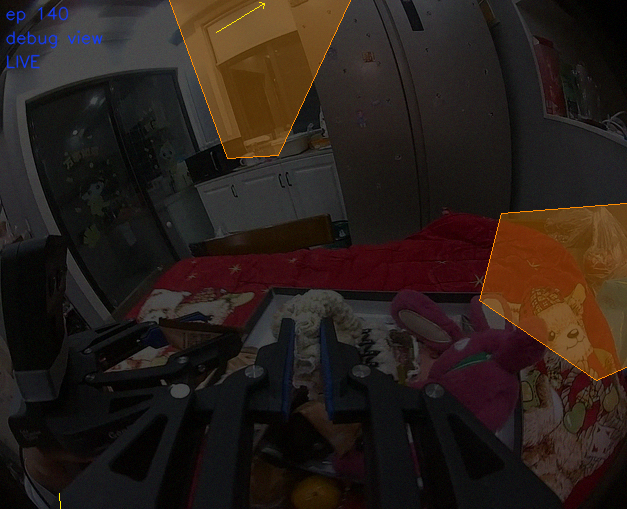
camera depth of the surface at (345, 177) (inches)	44.5
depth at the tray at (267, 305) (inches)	13.2
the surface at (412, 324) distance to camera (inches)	9.3
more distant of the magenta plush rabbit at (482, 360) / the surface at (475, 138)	surface at (475, 138)
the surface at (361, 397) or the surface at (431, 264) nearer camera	surface at (361, 397)
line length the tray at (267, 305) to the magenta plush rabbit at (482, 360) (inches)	10.9
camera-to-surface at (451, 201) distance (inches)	39.0
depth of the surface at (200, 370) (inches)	4.9
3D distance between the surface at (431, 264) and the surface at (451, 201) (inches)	34.2
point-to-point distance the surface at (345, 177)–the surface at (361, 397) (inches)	46.0
